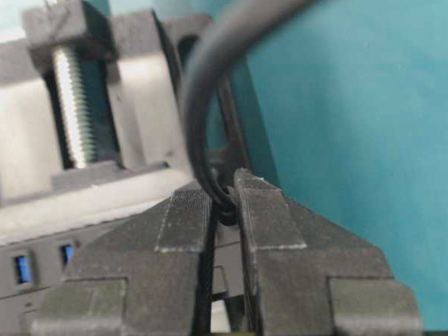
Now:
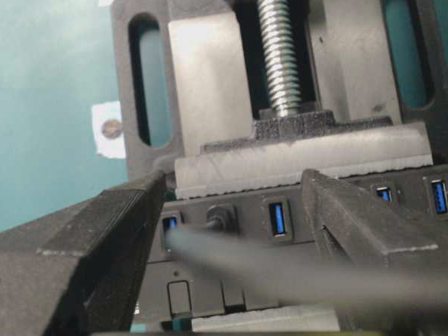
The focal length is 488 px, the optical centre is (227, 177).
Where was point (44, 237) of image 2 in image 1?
on the gripper
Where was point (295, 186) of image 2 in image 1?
[84, 228]
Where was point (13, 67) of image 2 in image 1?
out of view
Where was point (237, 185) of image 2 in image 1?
[33, 232]
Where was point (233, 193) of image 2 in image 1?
[32, 240]
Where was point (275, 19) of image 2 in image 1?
[71, 85]
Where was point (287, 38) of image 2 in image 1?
[82, 101]
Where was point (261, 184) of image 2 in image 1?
[54, 230]
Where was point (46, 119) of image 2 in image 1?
out of view
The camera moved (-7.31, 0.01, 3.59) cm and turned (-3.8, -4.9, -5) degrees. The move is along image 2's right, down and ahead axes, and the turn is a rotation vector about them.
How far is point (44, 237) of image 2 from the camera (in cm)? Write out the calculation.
Same point in image 1: it moves with the camera, so can't triangulate
Depth ≈ 9.5 cm
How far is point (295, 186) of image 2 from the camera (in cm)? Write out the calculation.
Same point in image 1: (84, 228)
Lens distortion: small
Without the rotation = (84, 228) rotated by (3.8, 4.9, 5) degrees = (126, 184)
Disparity in x = 126 − 295 = -169 px
Pixels from centre = 126 − 227 = -101 px
Depth = (focal length × move right − pixels from centre × move ahead) ÷ disparity = (488 × (-7.31) − (-101) × 3.59) ÷ (-169) = (-3567.28 − (-362.59)) ÷ (-169) = -3204.69 ÷ (-169) = 19.0 cm
